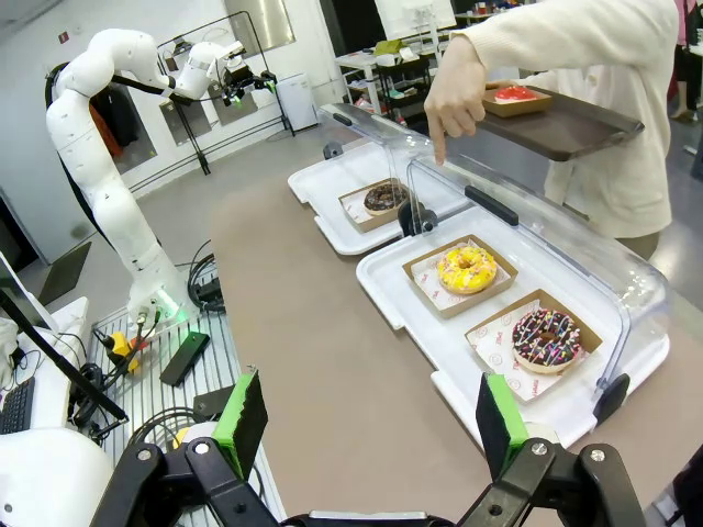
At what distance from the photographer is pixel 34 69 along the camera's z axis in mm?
2605

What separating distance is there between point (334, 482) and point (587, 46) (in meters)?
0.636

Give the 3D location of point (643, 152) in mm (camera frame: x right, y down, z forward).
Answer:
(510, -211, 545)

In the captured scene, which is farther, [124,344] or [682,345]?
[124,344]

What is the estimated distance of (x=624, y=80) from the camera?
0.495 metres

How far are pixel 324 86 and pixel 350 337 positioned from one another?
4.090 meters

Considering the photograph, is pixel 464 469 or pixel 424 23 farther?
pixel 424 23

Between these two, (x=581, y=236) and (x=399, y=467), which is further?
(x=399, y=467)

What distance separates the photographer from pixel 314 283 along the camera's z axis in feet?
2.403

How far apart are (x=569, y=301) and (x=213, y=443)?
22.36 inches

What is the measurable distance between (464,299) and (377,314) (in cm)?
14.0

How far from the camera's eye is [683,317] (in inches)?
51.90

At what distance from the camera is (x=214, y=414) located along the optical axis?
715mm

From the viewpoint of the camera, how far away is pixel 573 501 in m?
0.081

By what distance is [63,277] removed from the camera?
3112 millimetres

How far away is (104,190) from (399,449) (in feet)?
2.684

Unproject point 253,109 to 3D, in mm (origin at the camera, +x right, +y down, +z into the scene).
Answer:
(-1086, -1795, 4048)

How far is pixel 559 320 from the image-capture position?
18.78 inches

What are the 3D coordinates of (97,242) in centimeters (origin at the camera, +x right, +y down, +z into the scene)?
(-256.6, -30.7, 344.6)

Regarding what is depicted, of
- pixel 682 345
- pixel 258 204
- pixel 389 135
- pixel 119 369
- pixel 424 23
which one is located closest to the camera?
pixel 682 345

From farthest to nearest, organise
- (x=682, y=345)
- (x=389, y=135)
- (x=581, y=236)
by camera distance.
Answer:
1. (x=389, y=135)
2. (x=682, y=345)
3. (x=581, y=236)

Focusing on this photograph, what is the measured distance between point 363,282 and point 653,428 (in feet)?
1.602

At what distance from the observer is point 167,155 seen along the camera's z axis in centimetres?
393.5
